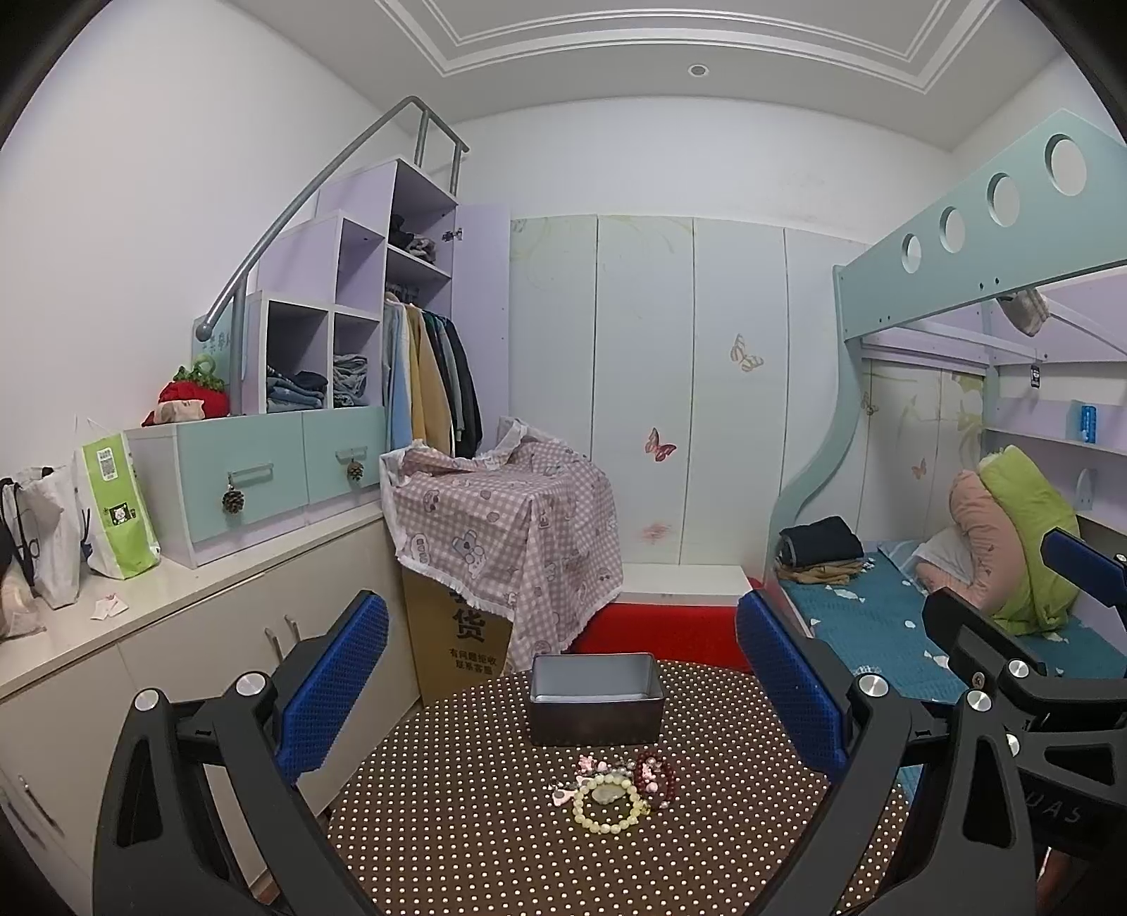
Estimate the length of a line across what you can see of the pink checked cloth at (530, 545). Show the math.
Actual size: about 78.8 cm
Endpoints: (428, 446), (598, 611)
Size in the image = sqrt((598 - 428)^2 + (611 - 446)^2) = 237 px
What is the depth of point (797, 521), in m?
1.638
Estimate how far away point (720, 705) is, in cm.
46.5
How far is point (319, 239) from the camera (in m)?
1.006
